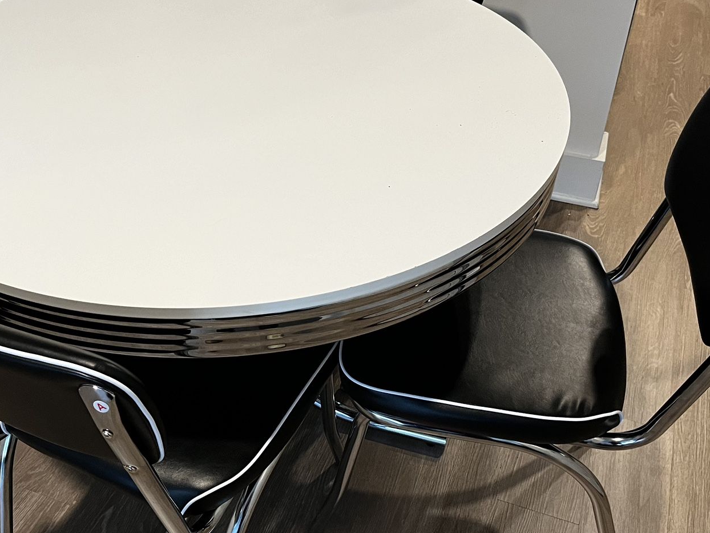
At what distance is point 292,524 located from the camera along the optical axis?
141 centimetres

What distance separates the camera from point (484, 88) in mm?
1135

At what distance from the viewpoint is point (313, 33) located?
1.28 m

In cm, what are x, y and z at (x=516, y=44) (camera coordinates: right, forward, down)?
(25, 124, -34)

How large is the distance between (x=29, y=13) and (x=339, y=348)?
808 millimetres

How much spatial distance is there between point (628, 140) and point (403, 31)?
1.35 metres

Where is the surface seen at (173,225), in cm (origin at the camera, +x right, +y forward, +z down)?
(-21, 89, -5)

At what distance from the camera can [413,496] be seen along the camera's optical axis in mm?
1468

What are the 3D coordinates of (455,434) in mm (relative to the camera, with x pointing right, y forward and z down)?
(136, 1084, 229)

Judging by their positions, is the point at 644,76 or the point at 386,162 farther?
the point at 644,76

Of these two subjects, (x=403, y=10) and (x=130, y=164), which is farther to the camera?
(x=403, y=10)

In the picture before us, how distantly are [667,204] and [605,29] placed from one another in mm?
838

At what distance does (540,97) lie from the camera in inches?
43.8

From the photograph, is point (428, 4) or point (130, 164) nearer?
point (130, 164)

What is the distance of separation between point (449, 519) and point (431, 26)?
0.86 m

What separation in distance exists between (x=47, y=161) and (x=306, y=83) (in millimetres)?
387

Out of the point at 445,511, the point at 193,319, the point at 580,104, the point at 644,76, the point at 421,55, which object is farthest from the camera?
the point at 644,76

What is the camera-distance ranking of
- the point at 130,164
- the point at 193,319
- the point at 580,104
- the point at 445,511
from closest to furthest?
the point at 193,319
the point at 130,164
the point at 445,511
the point at 580,104

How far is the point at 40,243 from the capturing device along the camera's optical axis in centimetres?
86

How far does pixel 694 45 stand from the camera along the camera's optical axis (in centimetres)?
289

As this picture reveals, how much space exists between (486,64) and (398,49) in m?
0.14

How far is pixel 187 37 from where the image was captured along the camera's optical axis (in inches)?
49.9

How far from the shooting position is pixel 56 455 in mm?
1000
